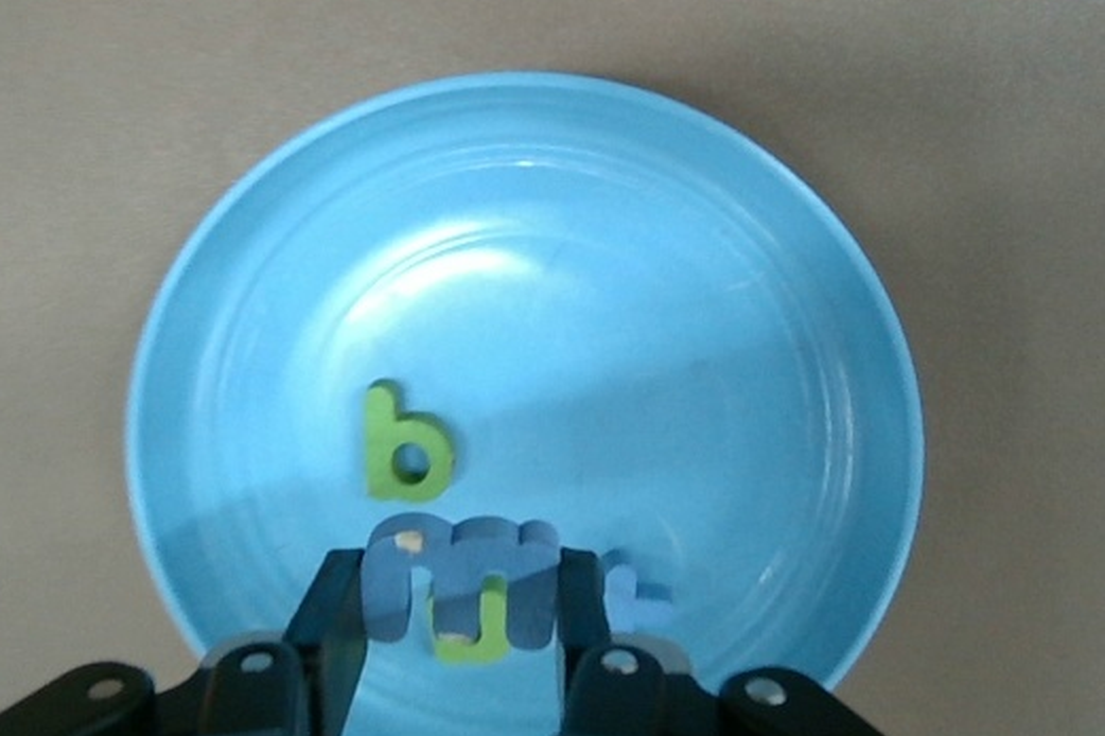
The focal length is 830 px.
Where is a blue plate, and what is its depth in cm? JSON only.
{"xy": [645, 334], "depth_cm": 21.9}
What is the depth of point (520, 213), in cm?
21.4
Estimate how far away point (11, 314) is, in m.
0.233
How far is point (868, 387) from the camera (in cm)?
20.3
